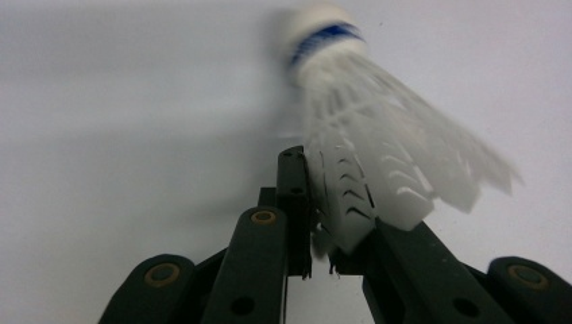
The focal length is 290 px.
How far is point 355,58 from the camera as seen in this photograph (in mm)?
92

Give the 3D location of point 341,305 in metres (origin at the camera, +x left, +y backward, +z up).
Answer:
(-0.022, -0.113, -0.056)

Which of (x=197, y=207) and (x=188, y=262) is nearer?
(x=188, y=262)

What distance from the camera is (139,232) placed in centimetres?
10.0

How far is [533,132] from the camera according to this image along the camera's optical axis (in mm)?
126

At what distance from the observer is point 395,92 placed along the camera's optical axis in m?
0.093

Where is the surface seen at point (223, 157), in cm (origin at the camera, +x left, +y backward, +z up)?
(2.2, -10.4, 0.2)

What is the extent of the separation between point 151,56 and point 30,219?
6.6 centimetres

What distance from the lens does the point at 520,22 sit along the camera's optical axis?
124 mm

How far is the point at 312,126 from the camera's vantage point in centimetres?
9.1

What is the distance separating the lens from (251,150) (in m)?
0.106

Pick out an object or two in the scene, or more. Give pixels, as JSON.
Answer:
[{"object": "white feathered shuttlecock", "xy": [377, 142]}]

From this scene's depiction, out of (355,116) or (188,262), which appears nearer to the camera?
(188,262)

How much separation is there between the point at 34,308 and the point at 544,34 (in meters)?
0.221

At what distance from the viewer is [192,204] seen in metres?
0.103

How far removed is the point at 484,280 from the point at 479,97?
89 mm

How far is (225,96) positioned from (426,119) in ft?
0.224

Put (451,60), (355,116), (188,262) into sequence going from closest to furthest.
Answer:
(188,262)
(355,116)
(451,60)
